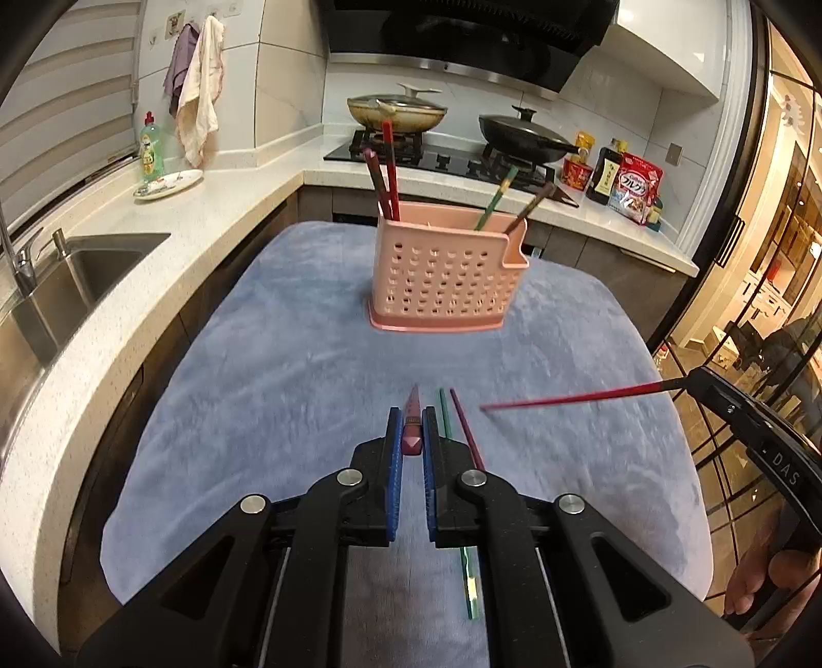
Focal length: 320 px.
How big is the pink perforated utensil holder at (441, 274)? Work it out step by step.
Real size ≈ 16.0 cm
Opposite edges: (443, 332), (457, 206)
Size in the image = √((457 - 443)² + (332 - 206)²) = 127 px
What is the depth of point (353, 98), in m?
0.770
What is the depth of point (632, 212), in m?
0.912
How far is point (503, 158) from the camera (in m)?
0.917
